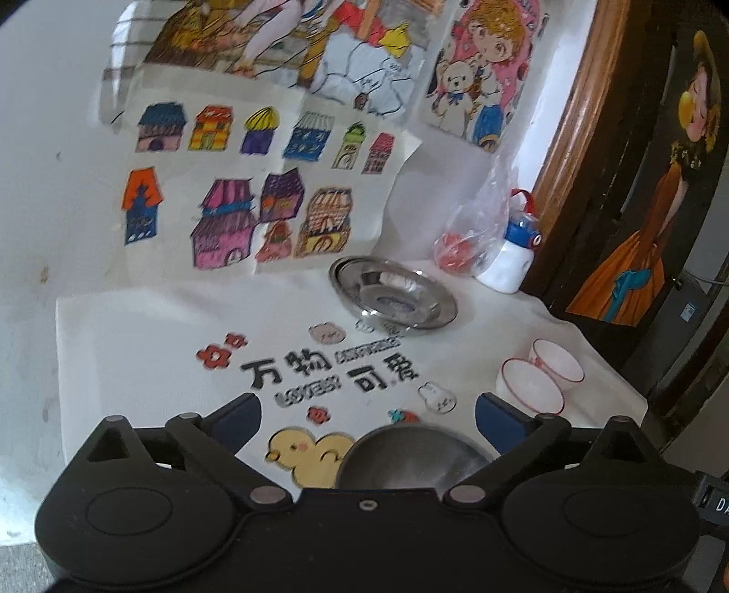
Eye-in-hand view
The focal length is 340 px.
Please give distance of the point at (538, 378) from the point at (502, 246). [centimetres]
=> Approximately 28.8 centimetres.
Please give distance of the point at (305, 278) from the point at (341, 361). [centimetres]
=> Approximately 15.1 centimetres.
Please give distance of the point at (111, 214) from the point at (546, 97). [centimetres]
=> Approximately 78.1 centimetres.
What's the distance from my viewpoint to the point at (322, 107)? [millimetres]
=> 329 millimetres, roughly.
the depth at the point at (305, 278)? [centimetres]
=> Estimated at 43.7 centimetres.
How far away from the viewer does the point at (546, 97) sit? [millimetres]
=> It's about 540 millimetres away.
